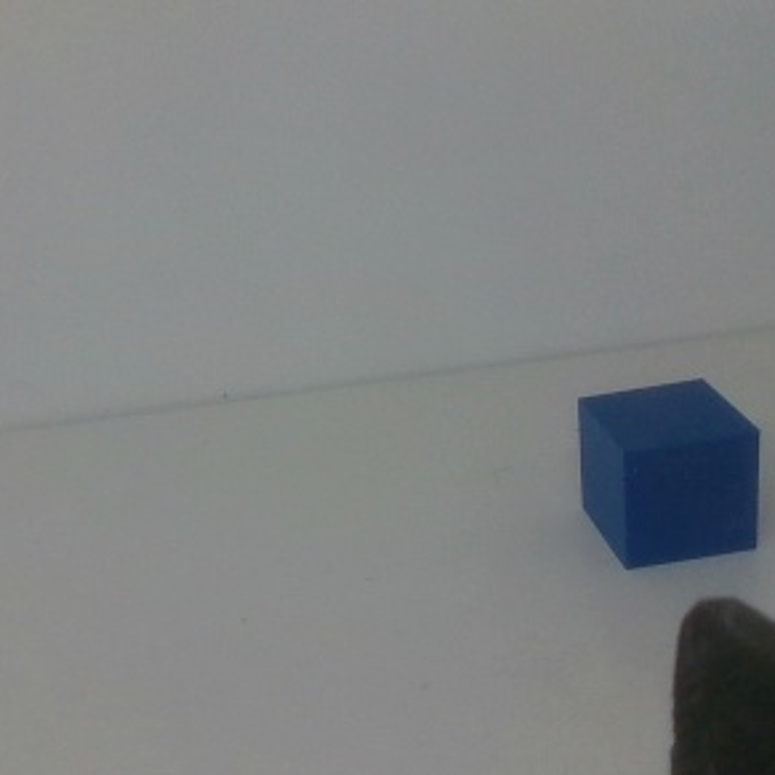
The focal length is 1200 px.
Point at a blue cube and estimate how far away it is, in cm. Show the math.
Position in the image: (667, 435)
Edge pixels: (584, 486), (757, 459)
Apparent size = √((757 - 584)² + (486 - 459)²) = 175 px
Real size ≈ 6.3 cm
Distance from the camera = focal length · real size / apparent size = 1200 · 6.3 / 175 = 43.2 cm
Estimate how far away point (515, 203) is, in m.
0.596
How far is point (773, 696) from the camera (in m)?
0.096
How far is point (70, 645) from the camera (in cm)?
44.4
